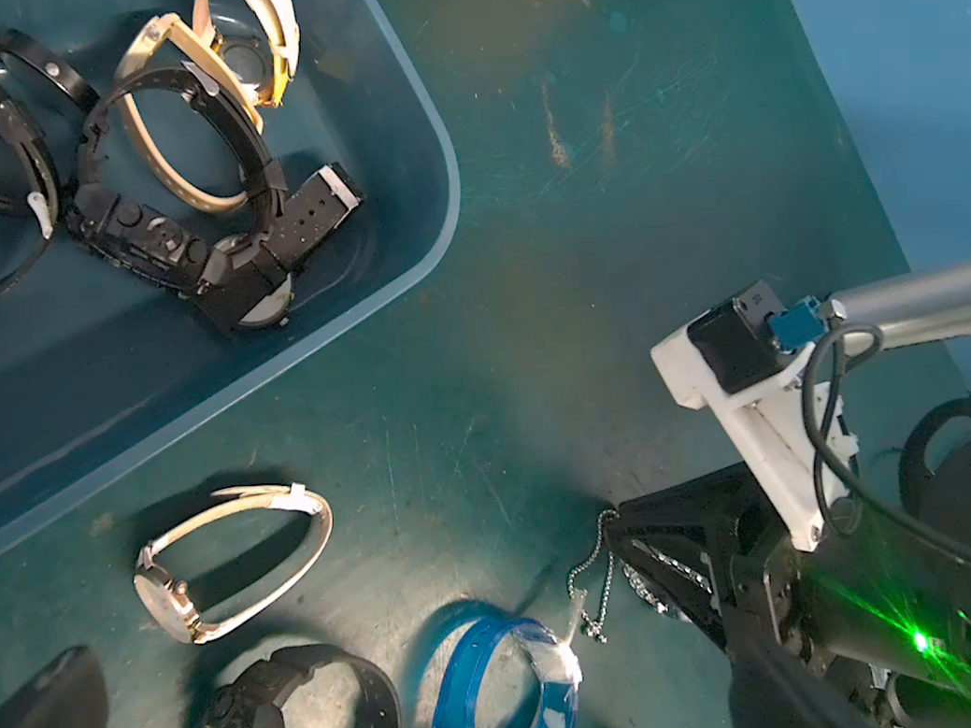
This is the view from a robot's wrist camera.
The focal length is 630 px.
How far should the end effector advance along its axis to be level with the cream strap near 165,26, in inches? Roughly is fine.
8 in more.

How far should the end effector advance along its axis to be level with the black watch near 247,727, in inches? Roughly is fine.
2 in more.

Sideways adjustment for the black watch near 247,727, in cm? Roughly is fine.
6 cm to the left to line up with the black watch near 247,727.

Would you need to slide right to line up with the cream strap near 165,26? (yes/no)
No

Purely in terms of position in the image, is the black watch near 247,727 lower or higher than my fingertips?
In the image, the black watch near 247,727 appears lower than the fingertips.

